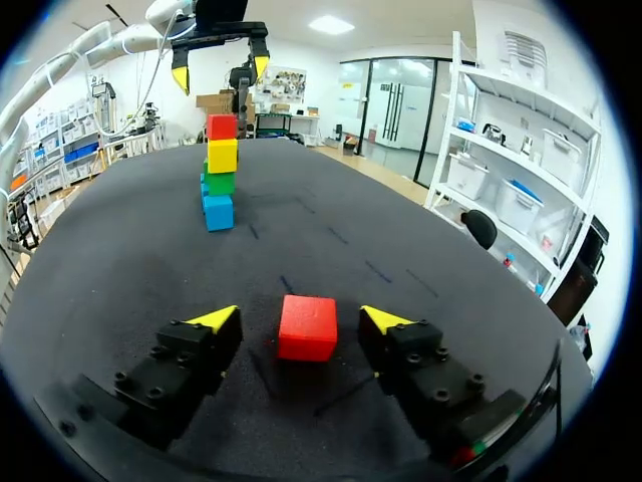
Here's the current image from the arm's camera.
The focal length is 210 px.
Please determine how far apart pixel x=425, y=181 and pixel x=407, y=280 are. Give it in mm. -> 3662 mm.
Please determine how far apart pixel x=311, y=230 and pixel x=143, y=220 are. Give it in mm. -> 219 mm.
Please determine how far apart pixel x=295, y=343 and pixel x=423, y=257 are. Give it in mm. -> 181 mm.
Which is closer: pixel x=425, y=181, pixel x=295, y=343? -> Pixel x=295, y=343.
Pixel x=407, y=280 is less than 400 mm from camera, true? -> Yep.
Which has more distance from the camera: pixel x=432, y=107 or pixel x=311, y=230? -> Pixel x=432, y=107.
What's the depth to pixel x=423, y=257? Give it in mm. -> 213 mm.
